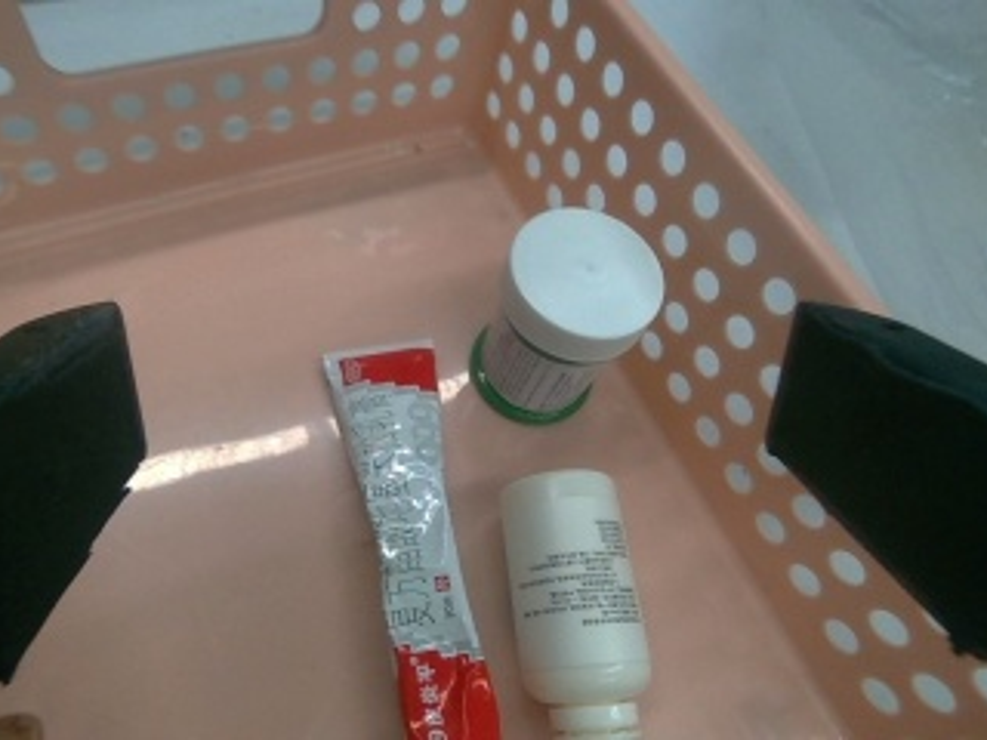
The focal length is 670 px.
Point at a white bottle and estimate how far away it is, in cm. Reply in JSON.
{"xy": [578, 624], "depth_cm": 15.2}
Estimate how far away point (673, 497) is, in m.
0.201
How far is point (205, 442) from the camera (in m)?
0.191
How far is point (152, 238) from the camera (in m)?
0.218
